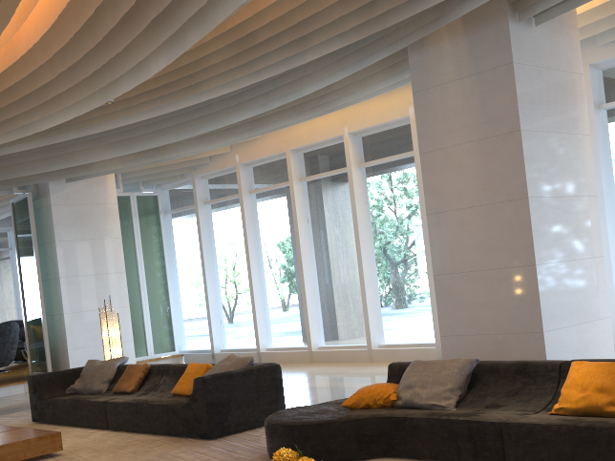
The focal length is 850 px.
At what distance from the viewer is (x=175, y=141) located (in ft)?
43.3

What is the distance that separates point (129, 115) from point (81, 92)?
1215 mm

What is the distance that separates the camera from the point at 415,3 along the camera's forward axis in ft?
23.8

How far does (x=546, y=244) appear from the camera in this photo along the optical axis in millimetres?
7792

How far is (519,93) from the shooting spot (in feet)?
25.5

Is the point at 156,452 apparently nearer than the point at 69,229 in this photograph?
Yes

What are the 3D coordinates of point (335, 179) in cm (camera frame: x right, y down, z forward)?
(45, -80, 1348)

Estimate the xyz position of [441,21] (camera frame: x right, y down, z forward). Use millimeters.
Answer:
(1222, -1897, 7733)

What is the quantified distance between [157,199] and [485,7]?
10.1 meters

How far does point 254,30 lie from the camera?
27.7 feet

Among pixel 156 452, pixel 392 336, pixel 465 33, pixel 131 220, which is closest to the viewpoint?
pixel 156 452

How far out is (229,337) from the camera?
1580 centimetres

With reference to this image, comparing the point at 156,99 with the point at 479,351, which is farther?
the point at 156,99

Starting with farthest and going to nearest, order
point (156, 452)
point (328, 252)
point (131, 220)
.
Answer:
point (131, 220), point (328, 252), point (156, 452)

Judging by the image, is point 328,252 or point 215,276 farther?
point 215,276

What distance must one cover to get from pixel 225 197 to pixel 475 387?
32.6 ft

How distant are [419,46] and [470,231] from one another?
1959mm

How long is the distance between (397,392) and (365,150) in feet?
23.2

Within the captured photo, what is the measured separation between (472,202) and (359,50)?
81.5 inches

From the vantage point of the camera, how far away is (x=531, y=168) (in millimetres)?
7761

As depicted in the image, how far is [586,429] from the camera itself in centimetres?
471

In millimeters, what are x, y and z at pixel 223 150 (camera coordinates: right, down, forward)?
(-1456, -1402, 15171)

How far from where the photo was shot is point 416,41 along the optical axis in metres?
8.61
